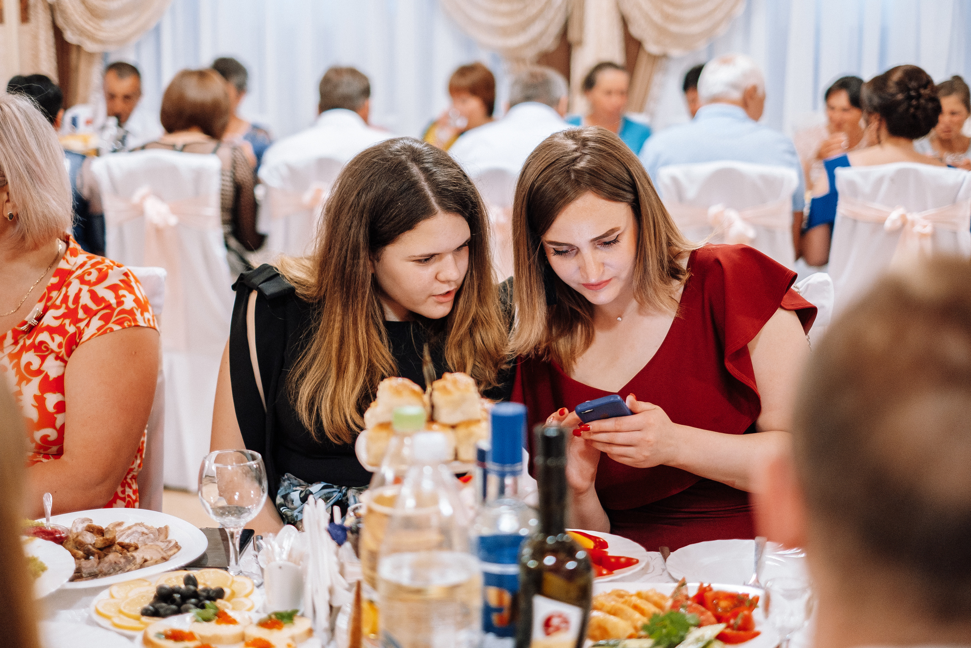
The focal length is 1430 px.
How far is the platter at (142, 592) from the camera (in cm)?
161.5
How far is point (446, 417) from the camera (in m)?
1.520
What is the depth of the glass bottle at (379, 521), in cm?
137.9
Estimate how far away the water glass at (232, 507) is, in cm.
171.9
